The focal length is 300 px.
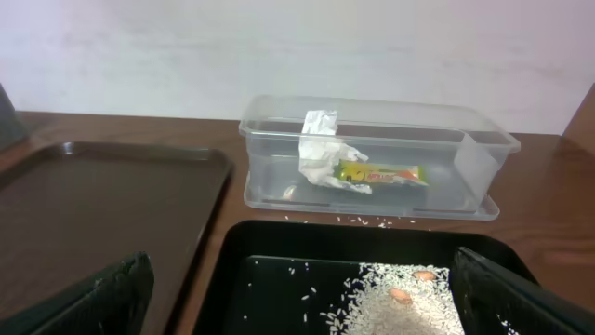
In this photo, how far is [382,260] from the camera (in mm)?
309

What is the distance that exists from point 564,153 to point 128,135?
804mm

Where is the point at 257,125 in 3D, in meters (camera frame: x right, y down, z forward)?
(-0.051, -0.056, 0.414)

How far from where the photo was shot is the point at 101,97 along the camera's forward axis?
607mm

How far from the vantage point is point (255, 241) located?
1.000 feet

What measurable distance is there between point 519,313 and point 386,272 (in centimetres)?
25.2

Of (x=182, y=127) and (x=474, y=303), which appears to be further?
(x=182, y=127)

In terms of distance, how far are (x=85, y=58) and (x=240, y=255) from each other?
52.4 centimetres

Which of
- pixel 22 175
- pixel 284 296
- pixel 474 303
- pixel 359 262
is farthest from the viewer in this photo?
pixel 22 175

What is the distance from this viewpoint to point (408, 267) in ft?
1.002

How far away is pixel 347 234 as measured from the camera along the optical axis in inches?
11.88

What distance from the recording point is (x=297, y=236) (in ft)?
0.998

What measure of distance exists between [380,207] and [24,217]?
423mm

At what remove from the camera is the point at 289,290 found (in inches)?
10.97

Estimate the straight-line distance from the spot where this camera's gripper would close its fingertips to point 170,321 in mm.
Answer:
208

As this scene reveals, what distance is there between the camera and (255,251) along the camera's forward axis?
309 millimetres

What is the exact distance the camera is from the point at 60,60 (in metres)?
0.571

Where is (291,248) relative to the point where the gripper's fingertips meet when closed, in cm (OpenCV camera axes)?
(-0.3, 4.9, 21.3)

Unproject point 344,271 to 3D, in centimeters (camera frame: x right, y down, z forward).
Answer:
(4.9, 10.4, 30.0)

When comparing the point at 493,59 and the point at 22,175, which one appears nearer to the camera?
the point at 22,175

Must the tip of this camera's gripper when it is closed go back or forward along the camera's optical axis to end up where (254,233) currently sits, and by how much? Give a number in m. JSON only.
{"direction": "forward", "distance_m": 0.207}

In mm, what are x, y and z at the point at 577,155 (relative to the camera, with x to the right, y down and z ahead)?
(518, -19, 547)

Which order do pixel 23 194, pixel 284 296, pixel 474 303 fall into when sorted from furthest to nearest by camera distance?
pixel 23 194, pixel 284 296, pixel 474 303

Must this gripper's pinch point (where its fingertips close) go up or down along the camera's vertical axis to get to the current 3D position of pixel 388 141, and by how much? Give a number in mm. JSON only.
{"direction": "up", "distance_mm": 62}

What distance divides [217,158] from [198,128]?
13.6 cm

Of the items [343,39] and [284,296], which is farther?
[343,39]

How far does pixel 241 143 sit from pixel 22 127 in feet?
1.230
